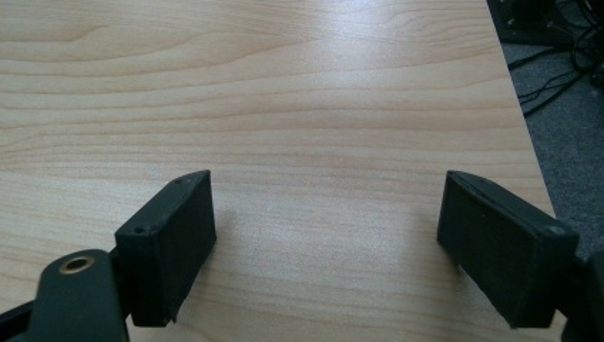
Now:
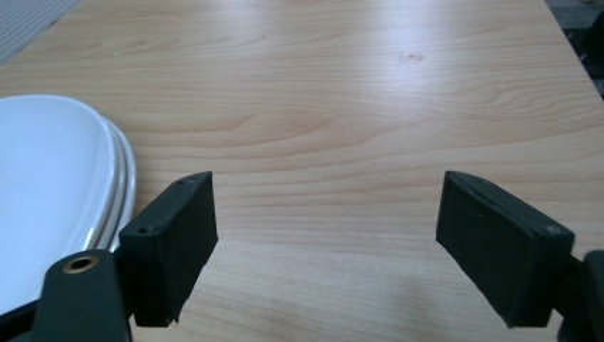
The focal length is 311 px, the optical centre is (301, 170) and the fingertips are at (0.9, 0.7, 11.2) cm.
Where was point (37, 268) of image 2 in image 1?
out of view
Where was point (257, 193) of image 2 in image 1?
[88, 118]
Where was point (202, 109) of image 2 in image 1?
[36, 13]
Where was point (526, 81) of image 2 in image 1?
[425, 4]
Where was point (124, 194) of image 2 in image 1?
out of view
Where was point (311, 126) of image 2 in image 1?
[174, 41]
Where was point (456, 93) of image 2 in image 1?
[350, 11]
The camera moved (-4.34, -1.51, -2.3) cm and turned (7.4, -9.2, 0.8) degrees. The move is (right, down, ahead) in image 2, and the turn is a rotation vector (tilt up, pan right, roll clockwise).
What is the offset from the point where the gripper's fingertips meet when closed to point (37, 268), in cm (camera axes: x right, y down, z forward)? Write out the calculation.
Match in image 1: out of view, so can't triangulate
Depth by eye ~ 14.5 cm
Right of the camera = (x - centre x) * depth / focal length = (37 - 301) * 14.5 / 311 = -12.3 cm
Down from the camera = (y - centre y) * depth / focal length = (268 - 170) * 14.5 / 311 = 4.6 cm
Offset = (right, down, depth) - fingertips = (-12.3, 4.6, 14.5) - (0.9, 0.7, 11.2) = (-13.2, 3.9, 3.3) cm
Between the fingers? no
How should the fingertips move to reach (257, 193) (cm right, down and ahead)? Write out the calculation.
Match in image 1: (88, 118)
Lens distortion: small
With the camera's turn undone = (88, 118) rotated by (-7.4, 9.2, -0.8) degrees = (156, 164)
Shift in x = 156 - 257 = -101 px
Pixels from centre = 156 - 301 = -145 px
Depth = (focal length * move right - pixels from centre * move ahead) / shift = (311 * (-4.34) - (-145) * (-2.3)) / (-101) = (-1349.74 - 333.5) / (-101) = -1683.24 / (-101) = 16.7 cm
Right of the camera = (x - centre x) * depth / focal length = (257 - 301) * 16.7 / 311 = -2.4 cm
Down from the camera = (y - centre y) * depth / focal length = (193 - 170) * 16.7 / 311 = 1.2 cm
Offset = (right, down, depth) - fingertips = (-2.4, 1.2, 16.7) - (0.9, 0.7, 11.2) = (-3.3, 0.5, 5.5) cm
Between the fingers? no
